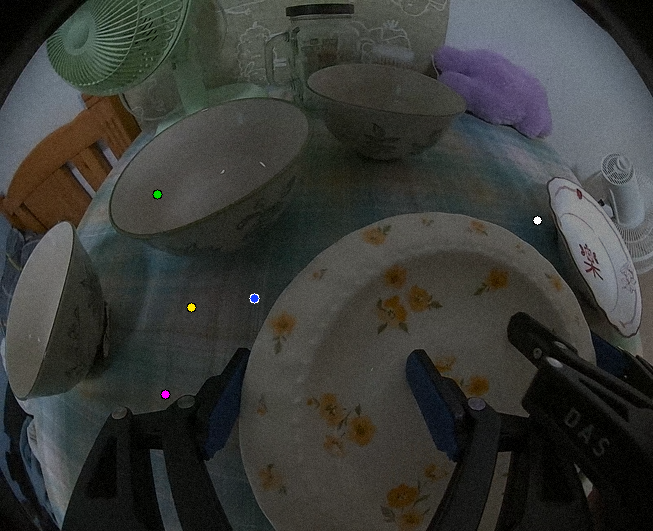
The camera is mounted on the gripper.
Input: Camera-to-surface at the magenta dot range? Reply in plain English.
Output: The picture puts the surface at the magenta dot at a depth of 116 mm.
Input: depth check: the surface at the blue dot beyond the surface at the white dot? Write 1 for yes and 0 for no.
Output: 0
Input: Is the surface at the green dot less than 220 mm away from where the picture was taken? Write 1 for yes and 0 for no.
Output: 1
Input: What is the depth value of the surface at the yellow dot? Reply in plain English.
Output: Relative to the camera, the surface at the yellow dot sits at a depth of 140 mm.
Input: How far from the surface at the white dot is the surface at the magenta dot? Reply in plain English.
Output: The straight-line distance between the surface at the magenta dot and the surface at the white dot is 324 mm.
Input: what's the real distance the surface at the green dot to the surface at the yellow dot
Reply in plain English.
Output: Measured in 3D, the distance from the surface at the green dot to the surface at the yellow dot is 79 mm.
